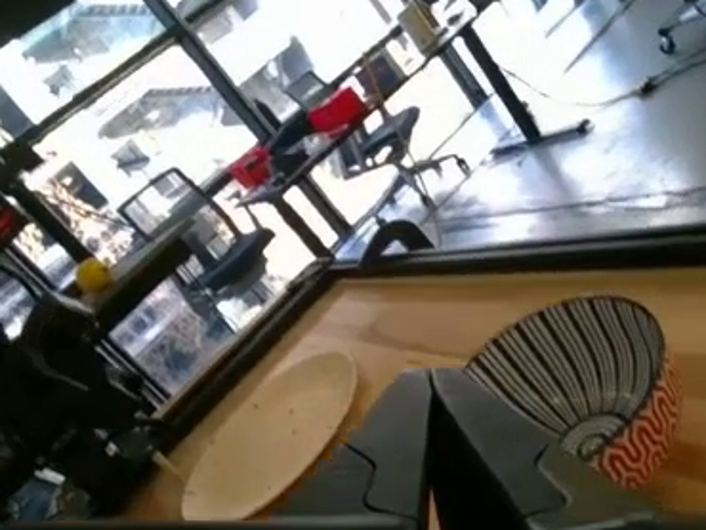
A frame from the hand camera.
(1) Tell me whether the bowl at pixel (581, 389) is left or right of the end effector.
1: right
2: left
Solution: 1
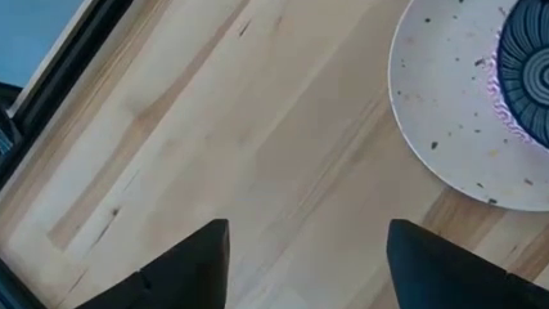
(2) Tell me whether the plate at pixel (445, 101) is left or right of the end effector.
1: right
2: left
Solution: 1
